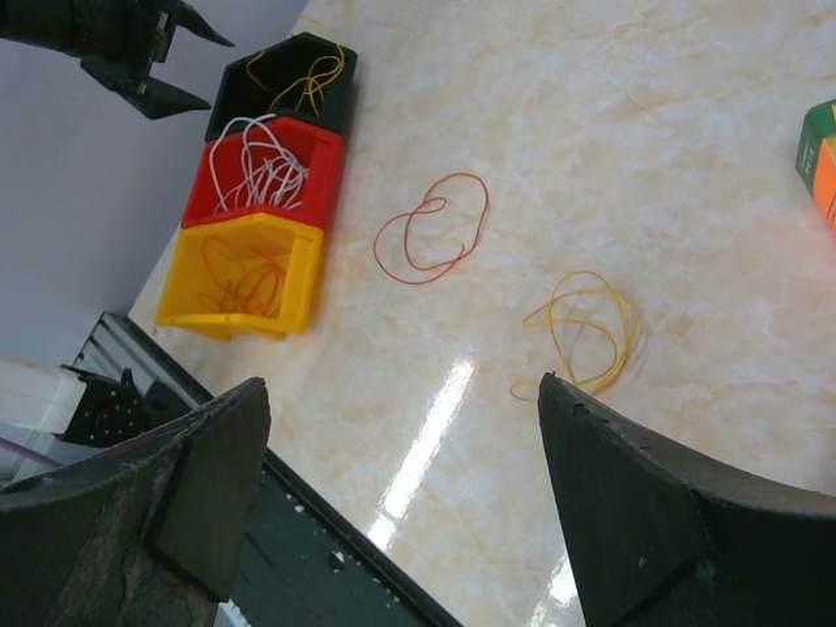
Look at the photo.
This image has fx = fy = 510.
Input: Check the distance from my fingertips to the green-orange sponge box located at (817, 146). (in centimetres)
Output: 33.2 cm
